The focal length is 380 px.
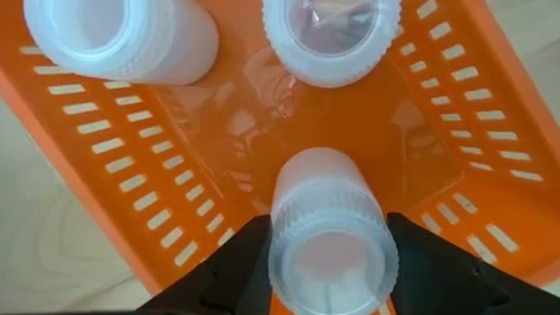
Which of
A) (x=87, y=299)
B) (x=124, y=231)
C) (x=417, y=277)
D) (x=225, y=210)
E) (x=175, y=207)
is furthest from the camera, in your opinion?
(x=87, y=299)

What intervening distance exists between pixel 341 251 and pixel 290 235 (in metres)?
0.012

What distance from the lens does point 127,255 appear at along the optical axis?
106 millimetres

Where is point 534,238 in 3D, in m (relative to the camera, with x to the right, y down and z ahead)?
(0.071, 0.022, 0.103)

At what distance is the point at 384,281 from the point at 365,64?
0.050 m

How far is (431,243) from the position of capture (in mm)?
82

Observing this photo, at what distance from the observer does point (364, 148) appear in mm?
146

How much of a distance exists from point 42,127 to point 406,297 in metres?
0.100

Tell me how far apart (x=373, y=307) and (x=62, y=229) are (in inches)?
5.60

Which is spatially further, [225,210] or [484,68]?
[225,210]

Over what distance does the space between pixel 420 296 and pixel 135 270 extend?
0.247ft

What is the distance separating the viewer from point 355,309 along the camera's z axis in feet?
0.290

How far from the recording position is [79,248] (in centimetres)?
17.0

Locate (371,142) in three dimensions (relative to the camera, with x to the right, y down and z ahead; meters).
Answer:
(0.035, -0.006, 0.145)

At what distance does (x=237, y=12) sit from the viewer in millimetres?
141

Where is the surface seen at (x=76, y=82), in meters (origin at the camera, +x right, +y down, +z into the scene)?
(-0.063, -0.023, 0.120)

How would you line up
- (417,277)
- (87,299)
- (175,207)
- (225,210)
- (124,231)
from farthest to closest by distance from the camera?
(87,299) → (225,210) → (175,207) → (124,231) → (417,277)

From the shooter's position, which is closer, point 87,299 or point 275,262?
point 275,262

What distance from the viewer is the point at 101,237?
167 millimetres

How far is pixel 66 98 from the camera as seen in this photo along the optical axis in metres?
0.114

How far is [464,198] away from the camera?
13.5cm

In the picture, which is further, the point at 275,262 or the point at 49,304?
the point at 49,304
